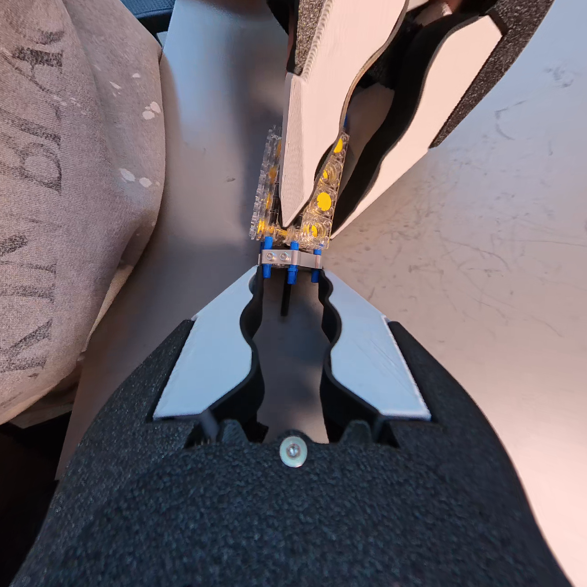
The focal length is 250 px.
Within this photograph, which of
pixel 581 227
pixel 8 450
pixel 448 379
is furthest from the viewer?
pixel 8 450

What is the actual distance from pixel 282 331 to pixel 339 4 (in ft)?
0.465

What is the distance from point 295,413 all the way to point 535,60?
0.820ft

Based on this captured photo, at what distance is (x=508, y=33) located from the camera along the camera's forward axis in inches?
3.63

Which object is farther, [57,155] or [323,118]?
[57,155]

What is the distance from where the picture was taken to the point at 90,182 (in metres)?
0.143

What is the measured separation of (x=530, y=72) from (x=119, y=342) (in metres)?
0.317

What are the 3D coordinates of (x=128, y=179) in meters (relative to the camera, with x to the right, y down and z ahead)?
(-0.107, -0.074, 0.160)

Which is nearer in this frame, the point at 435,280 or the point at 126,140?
the point at 435,280

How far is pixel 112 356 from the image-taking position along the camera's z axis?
0.185 m

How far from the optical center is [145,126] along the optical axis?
18.1 cm

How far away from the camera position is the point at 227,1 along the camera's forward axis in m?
0.197

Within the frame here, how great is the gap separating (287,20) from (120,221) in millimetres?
138

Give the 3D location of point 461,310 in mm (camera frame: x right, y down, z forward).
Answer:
(93, 9, 137)

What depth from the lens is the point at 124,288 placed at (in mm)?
190

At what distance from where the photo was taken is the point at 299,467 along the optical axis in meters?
0.051

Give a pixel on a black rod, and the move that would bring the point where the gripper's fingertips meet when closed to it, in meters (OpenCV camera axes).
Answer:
(285, 298), offset (-0.005, 0.018, 0.003)

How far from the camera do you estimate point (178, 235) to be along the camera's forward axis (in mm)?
184
